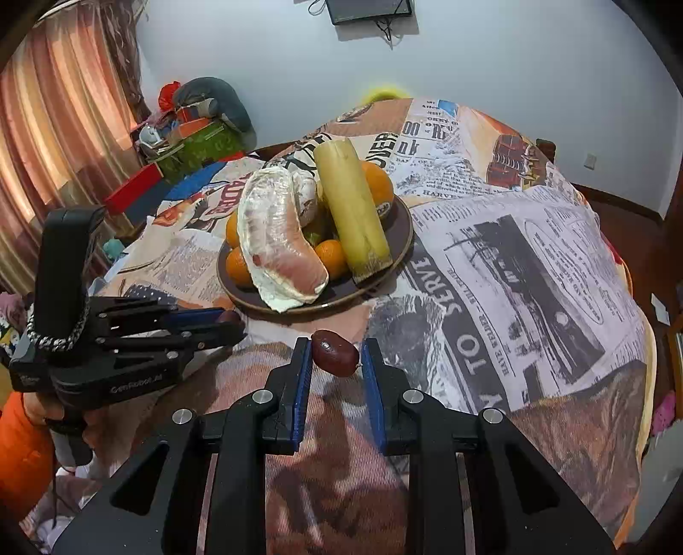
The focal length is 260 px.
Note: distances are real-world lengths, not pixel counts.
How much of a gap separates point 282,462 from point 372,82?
1.53 metres

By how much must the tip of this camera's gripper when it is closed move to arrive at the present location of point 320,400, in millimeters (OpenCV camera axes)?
(-9, 34, 19)

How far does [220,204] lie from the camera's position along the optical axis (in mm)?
380

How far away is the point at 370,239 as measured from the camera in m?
0.18

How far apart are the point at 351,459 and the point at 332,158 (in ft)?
0.65

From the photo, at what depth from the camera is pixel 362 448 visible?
0.400ft

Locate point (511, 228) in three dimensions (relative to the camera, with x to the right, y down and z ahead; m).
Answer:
(0.178, -0.055, 0.218)

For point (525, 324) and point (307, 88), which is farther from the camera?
point (307, 88)

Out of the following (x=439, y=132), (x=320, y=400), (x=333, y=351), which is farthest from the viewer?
(x=439, y=132)

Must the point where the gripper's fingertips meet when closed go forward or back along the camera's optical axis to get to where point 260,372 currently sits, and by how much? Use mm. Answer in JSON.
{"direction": "forward", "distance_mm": 41}

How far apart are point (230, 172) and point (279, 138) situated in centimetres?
77.4

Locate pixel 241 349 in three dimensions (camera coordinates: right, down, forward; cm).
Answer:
(-7.0, 5.0, 18.9)

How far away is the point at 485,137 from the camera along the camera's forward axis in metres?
0.40

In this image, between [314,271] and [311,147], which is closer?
[314,271]

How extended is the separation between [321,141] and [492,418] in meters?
0.52

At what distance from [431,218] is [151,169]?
119.9 cm

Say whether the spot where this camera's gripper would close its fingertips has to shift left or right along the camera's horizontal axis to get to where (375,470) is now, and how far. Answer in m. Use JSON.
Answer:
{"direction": "right", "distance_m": 0.021}

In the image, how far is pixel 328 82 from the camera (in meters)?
1.16

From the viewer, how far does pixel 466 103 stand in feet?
3.31

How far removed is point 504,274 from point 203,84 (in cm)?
182.5

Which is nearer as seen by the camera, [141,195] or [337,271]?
[337,271]

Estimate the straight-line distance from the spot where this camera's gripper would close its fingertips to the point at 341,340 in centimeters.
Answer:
1.0

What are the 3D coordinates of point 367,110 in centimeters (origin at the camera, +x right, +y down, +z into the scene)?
(7.8, -39.5, 50.8)

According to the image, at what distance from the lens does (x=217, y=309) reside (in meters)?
0.20

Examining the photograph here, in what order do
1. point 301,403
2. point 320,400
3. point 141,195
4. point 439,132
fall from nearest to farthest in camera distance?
point 301,403 < point 320,400 < point 439,132 < point 141,195

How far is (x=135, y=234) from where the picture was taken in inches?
33.94

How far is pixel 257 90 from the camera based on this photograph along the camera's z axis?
127.6 centimetres
